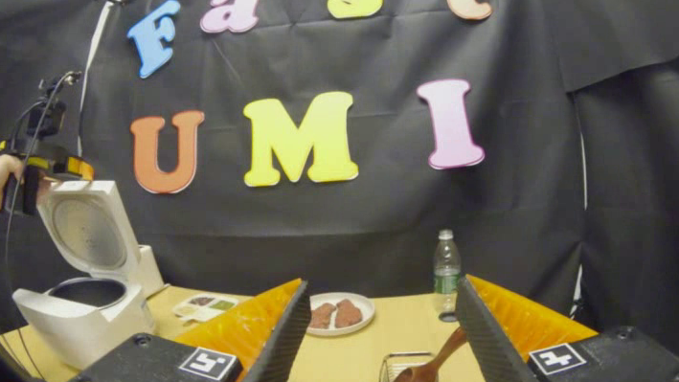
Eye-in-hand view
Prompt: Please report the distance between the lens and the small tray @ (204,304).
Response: approx. 753 mm

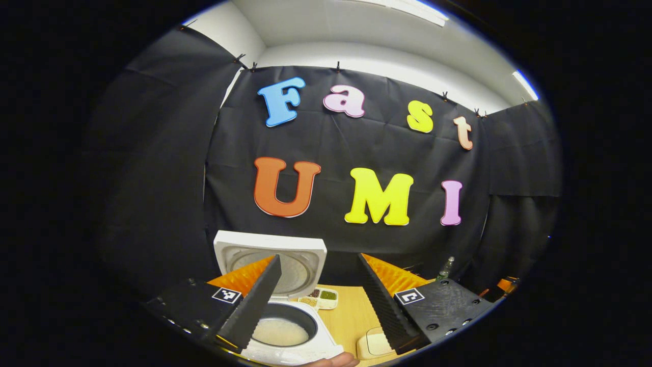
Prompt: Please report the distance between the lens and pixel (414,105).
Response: approx. 733 mm

